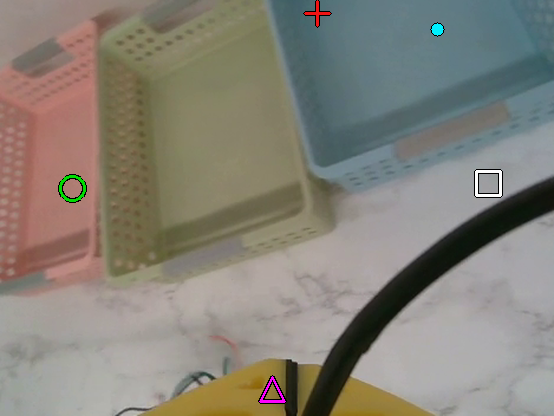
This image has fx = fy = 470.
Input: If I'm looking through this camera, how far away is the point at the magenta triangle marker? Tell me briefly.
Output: Approximately 7.7 cm.
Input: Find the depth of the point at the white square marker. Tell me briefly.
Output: Estimated at 38.1 cm.
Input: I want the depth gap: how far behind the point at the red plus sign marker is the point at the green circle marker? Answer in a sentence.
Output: The point at the green circle marker is 9.8 cm farther back.
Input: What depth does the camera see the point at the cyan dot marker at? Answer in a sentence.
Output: I'd estimate 43.5 cm.
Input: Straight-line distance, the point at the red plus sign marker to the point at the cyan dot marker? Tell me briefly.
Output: Straight line: 13.2 cm.
